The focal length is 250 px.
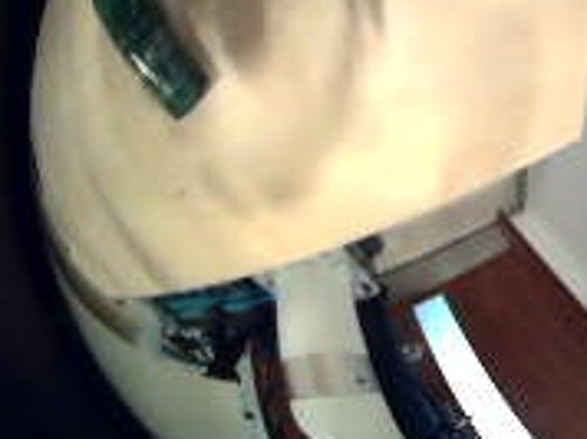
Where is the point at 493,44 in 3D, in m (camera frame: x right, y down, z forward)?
(0.120, -0.116, 0.100)

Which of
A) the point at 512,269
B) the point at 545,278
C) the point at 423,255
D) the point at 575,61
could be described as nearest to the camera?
the point at 575,61

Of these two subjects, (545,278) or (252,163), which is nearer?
(252,163)

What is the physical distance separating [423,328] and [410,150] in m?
1.449

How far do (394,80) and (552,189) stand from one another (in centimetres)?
119.6

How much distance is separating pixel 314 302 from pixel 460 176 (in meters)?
0.206

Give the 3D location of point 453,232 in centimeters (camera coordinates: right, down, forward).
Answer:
(90.8, 13.4, 134.8)

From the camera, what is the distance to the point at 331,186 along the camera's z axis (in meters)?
0.206

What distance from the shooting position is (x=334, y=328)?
27.8 cm

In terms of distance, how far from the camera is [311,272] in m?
0.321

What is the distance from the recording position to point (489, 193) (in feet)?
3.607

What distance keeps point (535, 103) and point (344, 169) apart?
18.0cm

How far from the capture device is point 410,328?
1376 millimetres

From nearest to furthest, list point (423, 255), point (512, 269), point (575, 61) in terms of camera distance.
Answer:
point (575, 61), point (512, 269), point (423, 255)

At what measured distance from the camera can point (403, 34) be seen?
114 mm

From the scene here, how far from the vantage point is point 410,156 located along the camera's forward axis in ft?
0.586

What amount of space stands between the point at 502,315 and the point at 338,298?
4.289 ft

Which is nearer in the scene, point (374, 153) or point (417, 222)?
point (374, 153)

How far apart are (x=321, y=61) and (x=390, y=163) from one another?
9.3 centimetres

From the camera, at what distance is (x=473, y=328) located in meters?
1.139

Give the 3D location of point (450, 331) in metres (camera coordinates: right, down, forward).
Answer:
(0.714, 0.673, 1.217)

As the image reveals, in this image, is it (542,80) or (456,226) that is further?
(456,226)

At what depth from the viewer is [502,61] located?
10.6 cm
